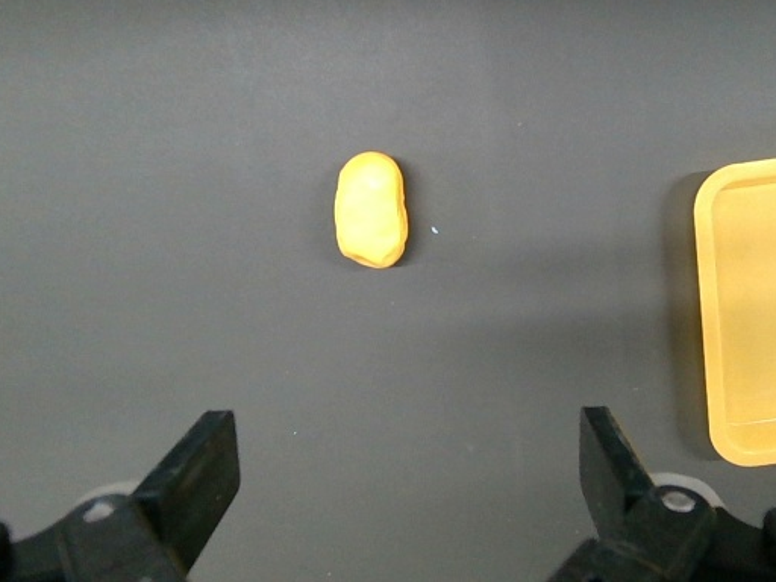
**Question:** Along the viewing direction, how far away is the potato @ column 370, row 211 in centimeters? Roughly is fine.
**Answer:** 45

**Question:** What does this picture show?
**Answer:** A small, rounded yellow object lies on a plain grey surface between the dark jaws of a gripper, with part of a yellow tray at the right edge.

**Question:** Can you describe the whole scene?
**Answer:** The camera looks down at a plain dark grey surface with a smooth, lumpy yellow object lying on it. A yellow tray with rounded corners is partly in view on the right. Two black gripper fingers reach in from the bottom left and bottom right.

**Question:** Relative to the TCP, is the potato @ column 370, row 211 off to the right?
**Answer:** Nope

